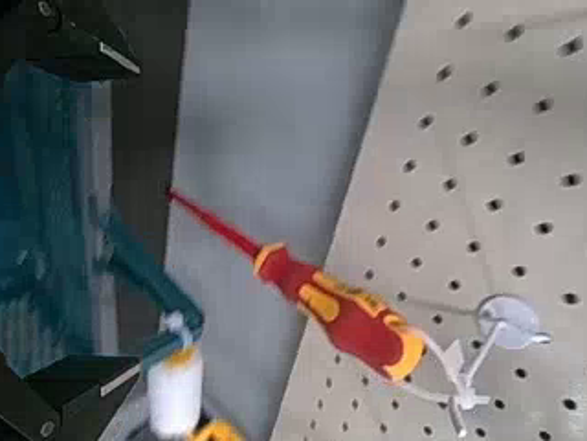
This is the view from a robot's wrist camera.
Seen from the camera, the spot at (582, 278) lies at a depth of 20.0 cm.
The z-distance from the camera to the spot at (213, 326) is 51.0 cm.
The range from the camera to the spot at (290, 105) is 35.0 cm.
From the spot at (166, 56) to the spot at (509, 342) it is 41.1 cm.
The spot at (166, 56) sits 42.8 cm from the camera.
